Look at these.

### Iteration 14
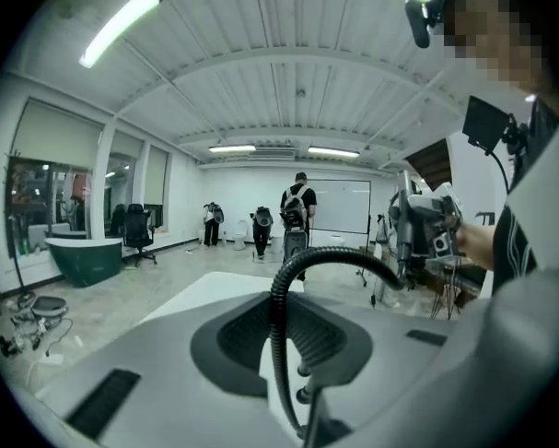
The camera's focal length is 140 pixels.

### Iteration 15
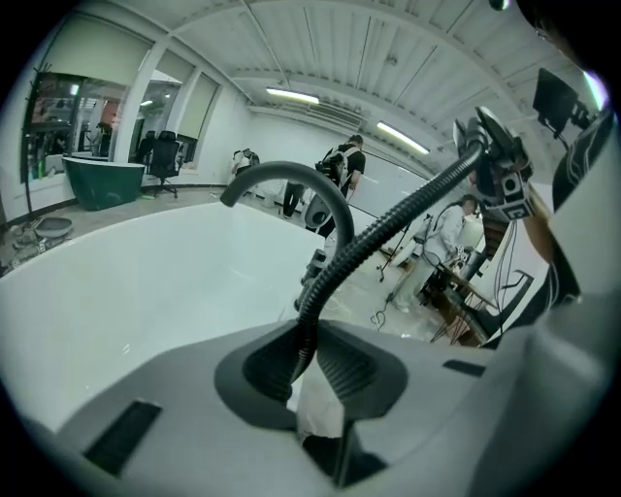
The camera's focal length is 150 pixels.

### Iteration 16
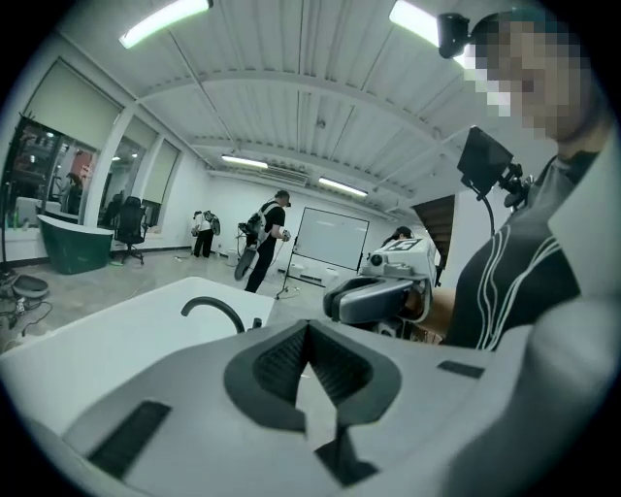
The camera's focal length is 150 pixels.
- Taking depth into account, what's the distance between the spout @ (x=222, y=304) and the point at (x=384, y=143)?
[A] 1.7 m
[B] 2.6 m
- [B] 2.6 m
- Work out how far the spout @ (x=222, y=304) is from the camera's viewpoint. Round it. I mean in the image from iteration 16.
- 0.3 m
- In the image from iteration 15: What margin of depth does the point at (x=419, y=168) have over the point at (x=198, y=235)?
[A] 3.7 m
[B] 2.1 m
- [B] 2.1 m
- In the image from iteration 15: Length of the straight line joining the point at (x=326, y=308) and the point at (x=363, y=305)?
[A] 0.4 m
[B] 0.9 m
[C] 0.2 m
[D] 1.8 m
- [A] 0.4 m
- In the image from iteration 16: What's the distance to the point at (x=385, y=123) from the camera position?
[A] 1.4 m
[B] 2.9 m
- [A] 1.4 m
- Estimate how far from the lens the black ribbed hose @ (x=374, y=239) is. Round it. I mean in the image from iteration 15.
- 0.1 m
